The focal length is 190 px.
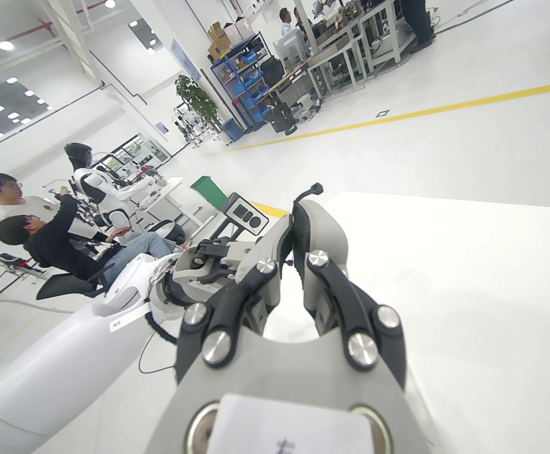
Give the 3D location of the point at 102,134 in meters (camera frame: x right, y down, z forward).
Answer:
(-5.150, -2.123, 5.217)

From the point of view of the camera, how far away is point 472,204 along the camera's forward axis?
36.5cm

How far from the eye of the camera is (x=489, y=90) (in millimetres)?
1579

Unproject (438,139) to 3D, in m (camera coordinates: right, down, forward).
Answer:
(1.162, -0.579, 1.512)

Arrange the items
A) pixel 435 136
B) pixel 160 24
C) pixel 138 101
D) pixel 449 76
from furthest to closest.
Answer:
pixel 138 101 > pixel 160 24 > pixel 449 76 > pixel 435 136

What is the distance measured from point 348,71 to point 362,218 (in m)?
3.626

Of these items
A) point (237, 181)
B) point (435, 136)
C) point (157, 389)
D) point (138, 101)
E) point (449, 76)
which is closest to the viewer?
point (157, 389)

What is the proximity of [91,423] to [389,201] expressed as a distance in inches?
91.45

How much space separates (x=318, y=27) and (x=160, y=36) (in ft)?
10.915

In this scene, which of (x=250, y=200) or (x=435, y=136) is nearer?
(x=435, y=136)

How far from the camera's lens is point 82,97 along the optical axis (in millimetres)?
4940

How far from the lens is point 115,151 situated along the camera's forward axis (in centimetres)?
518.5

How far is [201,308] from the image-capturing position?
73 mm

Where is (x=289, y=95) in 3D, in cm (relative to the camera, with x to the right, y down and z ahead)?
(-4.2, -228.1, 373.0)

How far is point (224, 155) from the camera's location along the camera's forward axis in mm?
4607

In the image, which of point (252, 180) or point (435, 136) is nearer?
point (435, 136)

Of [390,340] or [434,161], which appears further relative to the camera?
[434,161]

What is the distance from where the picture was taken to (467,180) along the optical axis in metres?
1.151

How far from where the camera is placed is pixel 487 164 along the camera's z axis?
1.162 meters

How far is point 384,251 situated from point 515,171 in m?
1.268

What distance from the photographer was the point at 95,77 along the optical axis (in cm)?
500.1

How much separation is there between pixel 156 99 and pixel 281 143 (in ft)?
16.001

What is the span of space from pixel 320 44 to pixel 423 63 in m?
1.829
